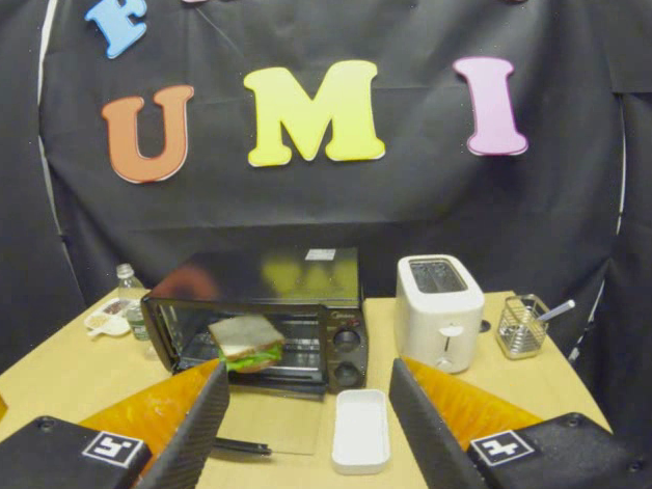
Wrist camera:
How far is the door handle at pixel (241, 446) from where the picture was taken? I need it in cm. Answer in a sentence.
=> The door handle at pixel (241, 446) has a depth from the camera of 35.4 centimetres.
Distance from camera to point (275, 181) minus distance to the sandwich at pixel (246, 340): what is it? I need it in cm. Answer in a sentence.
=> Subtracting the depth of the sandwich at pixel (246, 340) from that of point (275, 181) gives 33.1 centimetres.
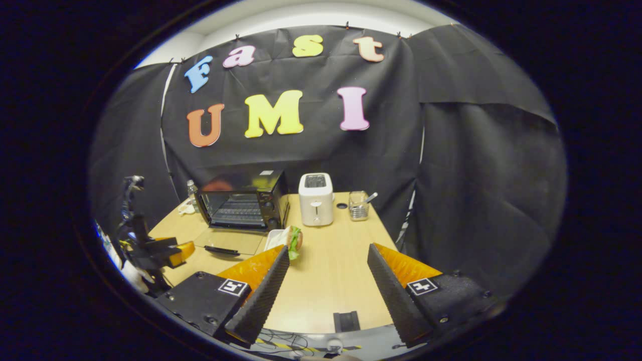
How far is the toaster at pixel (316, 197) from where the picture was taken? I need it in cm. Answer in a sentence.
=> The toaster at pixel (316, 197) has a depth from the camera of 57.6 centimetres.
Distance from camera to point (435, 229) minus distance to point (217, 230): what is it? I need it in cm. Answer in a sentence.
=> Subtracting the depth of point (217, 230) from that of point (435, 229) gives 18.6 centimetres.
